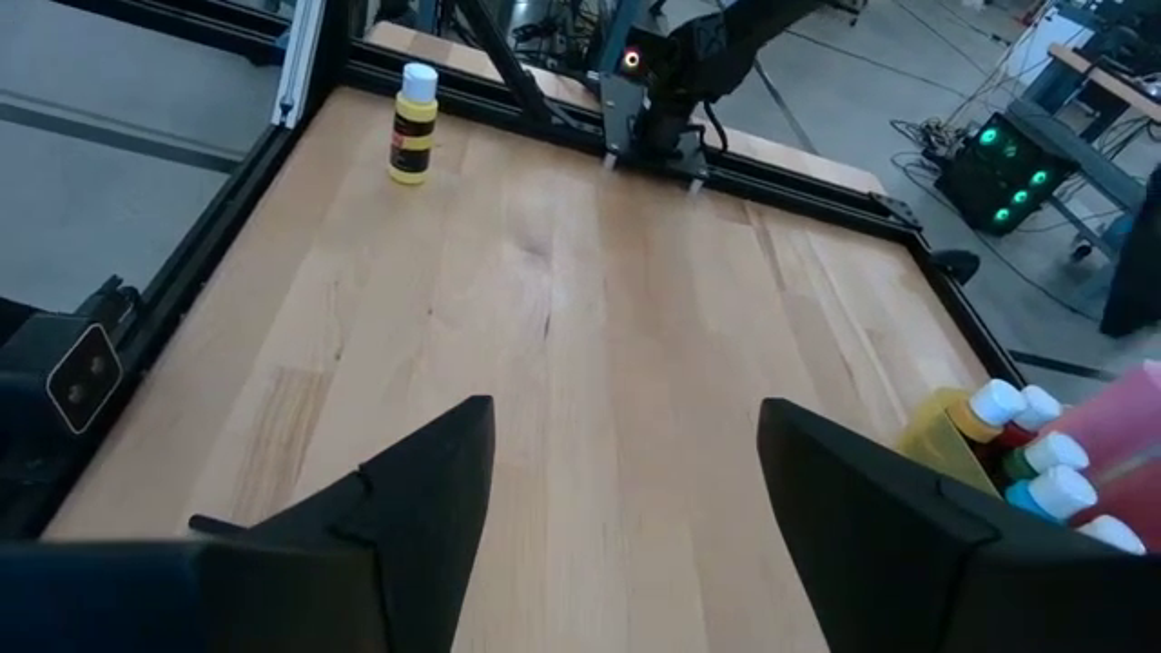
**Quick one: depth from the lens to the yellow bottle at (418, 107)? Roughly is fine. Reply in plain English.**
Around 48 cm.

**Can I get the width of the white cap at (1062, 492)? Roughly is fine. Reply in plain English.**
I'd say 3 cm.

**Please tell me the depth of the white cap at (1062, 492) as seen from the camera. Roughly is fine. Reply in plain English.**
Approximately 36 cm.

